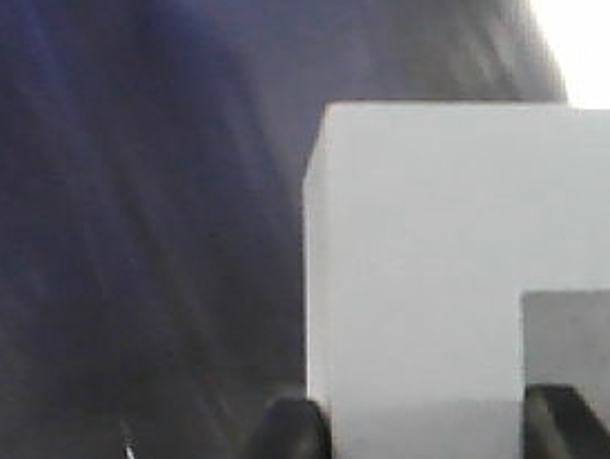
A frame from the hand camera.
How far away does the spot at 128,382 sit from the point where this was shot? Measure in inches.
Depth: 12.0in.

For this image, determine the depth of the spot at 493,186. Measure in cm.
Roughly 11.4cm from the viewpoint.

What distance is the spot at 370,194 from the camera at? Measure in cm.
Somewhere near 11.4cm.

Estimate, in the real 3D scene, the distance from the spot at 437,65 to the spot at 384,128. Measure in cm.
About 24.5cm.

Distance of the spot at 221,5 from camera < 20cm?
No

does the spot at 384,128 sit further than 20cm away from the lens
No

